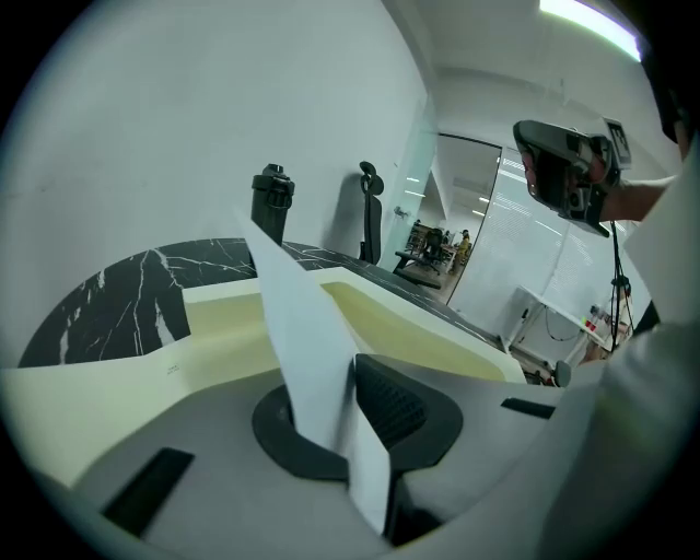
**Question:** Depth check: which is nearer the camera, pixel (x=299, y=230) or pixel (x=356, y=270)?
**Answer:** Pixel (x=356, y=270) sits closer.

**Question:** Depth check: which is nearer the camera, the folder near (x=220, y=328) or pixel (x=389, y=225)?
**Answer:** The folder near (x=220, y=328) sits closer.

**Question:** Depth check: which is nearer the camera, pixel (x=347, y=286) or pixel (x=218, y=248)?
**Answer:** Pixel (x=347, y=286) sits closer.

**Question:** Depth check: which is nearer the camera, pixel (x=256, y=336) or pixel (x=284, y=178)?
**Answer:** Pixel (x=256, y=336) sits closer.

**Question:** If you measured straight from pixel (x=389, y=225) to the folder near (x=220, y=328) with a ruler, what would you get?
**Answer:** Around 1705 millimeters, point to point.

